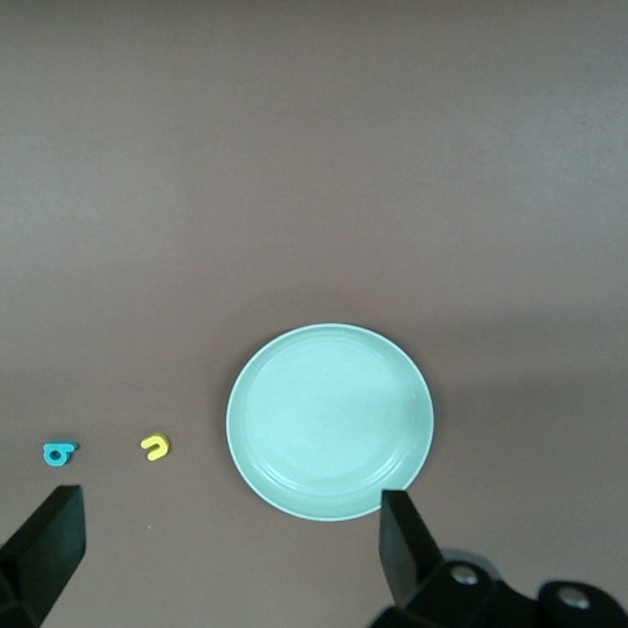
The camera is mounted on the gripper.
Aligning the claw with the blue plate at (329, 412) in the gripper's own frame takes 7.3 cm right and 7.5 cm down.
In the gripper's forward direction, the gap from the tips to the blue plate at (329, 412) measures 33.2 cm.
